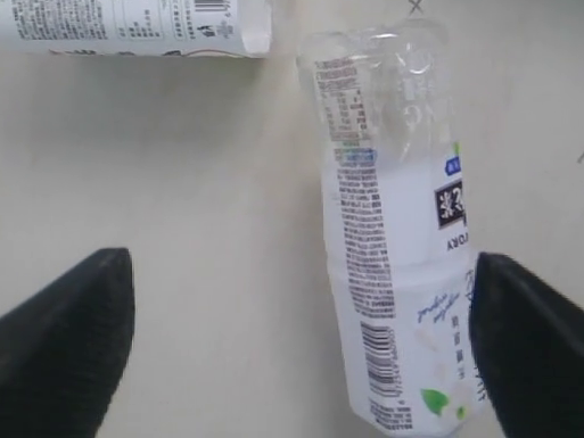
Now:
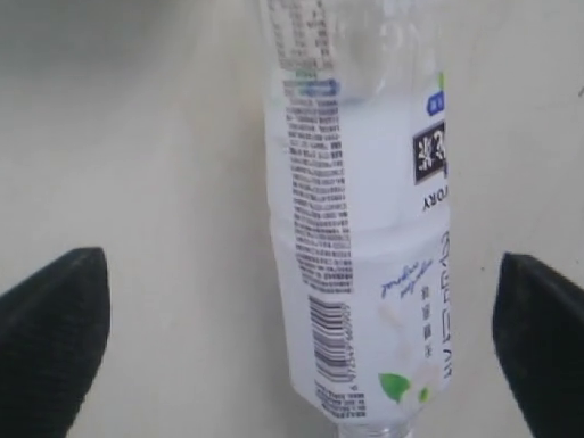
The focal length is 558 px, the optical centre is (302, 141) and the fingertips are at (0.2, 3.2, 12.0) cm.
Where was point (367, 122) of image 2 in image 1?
[398, 178]
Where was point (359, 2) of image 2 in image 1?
[387, 90]
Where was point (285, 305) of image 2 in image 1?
[342, 333]
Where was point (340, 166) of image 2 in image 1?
[380, 213]
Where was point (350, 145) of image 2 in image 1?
[386, 197]
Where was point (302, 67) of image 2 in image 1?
[347, 138]
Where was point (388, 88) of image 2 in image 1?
[413, 152]
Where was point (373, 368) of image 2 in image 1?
[416, 384]
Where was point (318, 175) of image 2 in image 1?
[362, 221]
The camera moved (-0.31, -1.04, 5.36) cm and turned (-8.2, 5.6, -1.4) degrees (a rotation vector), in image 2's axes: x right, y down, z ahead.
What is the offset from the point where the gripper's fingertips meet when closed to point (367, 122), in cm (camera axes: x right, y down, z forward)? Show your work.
In image 1: (398, 178)
Lens distortion: small
Without the rotation = (398, 178) rotated by (8.2, -5.6, 1.4) degrees = (343, 100)
Shift in x = 343 - 367 = -24 px
Pixels from centre = 343 - 302 = 41 px
Depth = (focal length * move right - pixels from centre * move ahead) / shift = (558 * (-0.31) - 41 * 5.36) / (-24) = (-172.98 - 219.76) / (-24) = -392.74 / (-24) = 16.4 cm
Right of the camera = (x - centre x) * depth / focal length = (367 - 302) * 16.4 / 558 = 1.9 cm
Down from the camera = (y - centre y) * depth / focal length = (122 - 141) * 16.4 / 558 = -0.6 cm
Offset = (right, down, depth) - fingertips = (1.9, -0.6, 16.4) - (0.2, 3.2, 12.0) = (1.7, -3.8, 4.4) cm
If I closed now, would that point be between the fingertips? no
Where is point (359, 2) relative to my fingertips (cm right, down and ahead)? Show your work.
In image 1: (387, 90)
Lens distortion: small
Without the rotation = (387, 90) rotated by (8.2, -5.6, 1.4) degrees = (335, 10)
Shift in x = 335 - 359 = -24 px
Pixels from centre = 335 - 302 = 33 px
Depth = (focal length * move right - pixels from centre * move ahead) / shift = (558 * (-0.31) - 33 * 5.36) / (-24) = (-172.98 - 176.88) / (-24) = -349.86 / (-24) = 14.6 cm
Right of the camera = (x - centre x) * depth / focal length = (359 - 302) * 14.6 / 558 = 1.5 cm
Down from the camera = (y - centre y) * depth / focal length = (2 - 141) * 14.6 / 558 = -3.6 cm
Offset = (right, down, depth) - fingertips = (1.5, -3.6, 14.6) - (0.2, 3.2, 12.0) = (1.3, -6.8, 2.6) cm
If I closed now, would that point be between the fingertips? no
